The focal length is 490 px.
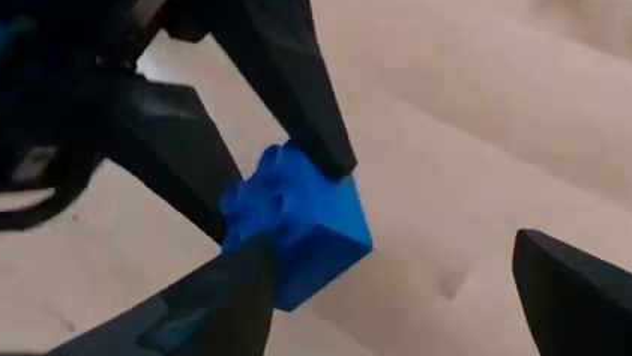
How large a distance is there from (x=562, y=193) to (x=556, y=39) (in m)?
0.110

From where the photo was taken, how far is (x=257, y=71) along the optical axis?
12.2 cm

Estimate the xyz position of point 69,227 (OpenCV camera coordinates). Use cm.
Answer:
(-17.0, 3.4, 35.5)

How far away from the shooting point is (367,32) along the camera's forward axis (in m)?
0.355

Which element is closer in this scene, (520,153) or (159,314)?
(159,314)

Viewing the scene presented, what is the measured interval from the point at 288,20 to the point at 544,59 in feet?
0.767

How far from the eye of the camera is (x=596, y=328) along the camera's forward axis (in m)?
0.070

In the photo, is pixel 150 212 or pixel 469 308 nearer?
pixel 469 308

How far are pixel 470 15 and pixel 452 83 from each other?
0.058 metres

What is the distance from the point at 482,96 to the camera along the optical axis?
0.307 m

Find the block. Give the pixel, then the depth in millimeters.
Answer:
(303, 221), 110 millimeters

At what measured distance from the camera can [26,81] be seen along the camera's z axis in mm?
139

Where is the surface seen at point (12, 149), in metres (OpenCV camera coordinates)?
(-0.098, -0.009, 0.167)

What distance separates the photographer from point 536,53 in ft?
1.015

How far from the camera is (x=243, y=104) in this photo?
1.171 ft

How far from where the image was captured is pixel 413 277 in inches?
10.78

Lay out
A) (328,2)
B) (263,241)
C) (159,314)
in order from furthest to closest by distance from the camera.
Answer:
(328,2) > (263,241) > (159,314)
